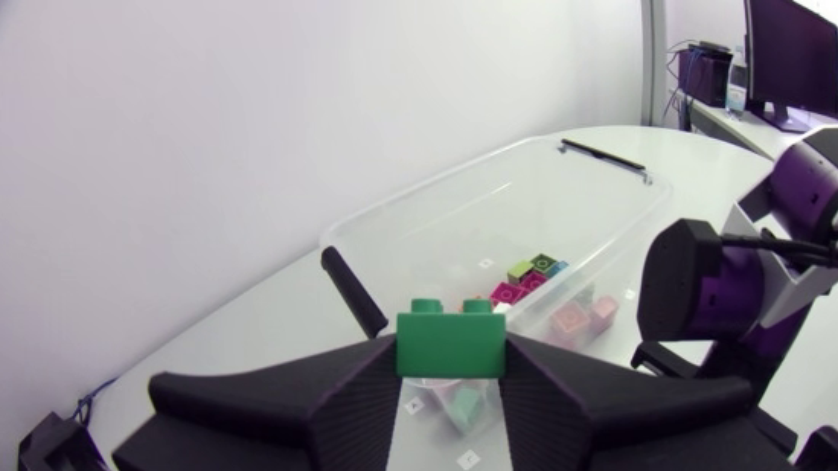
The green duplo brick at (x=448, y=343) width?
1.8 cm
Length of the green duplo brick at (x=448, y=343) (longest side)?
3.0 cm
